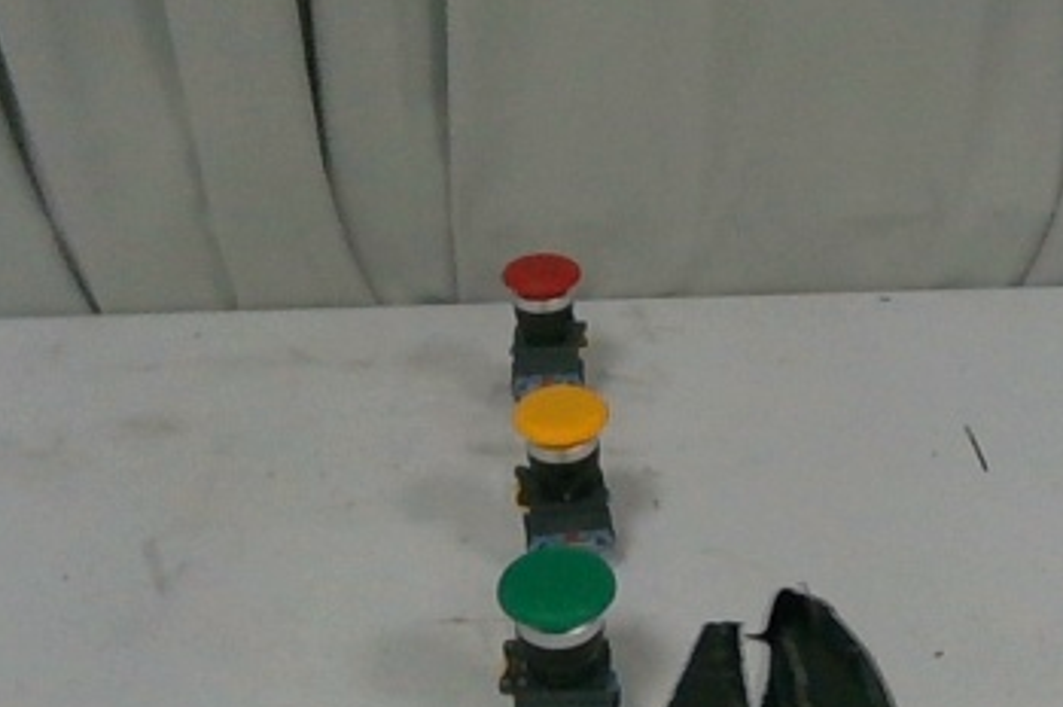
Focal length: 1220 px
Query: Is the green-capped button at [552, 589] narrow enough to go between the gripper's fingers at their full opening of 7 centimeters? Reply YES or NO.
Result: YES
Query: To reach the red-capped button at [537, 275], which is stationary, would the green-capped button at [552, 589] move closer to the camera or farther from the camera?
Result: farther
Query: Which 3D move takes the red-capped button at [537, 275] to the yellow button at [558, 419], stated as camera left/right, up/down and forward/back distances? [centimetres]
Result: right 1.4 centimeters, down 6.4 centimeters and back 10.6 centimeters
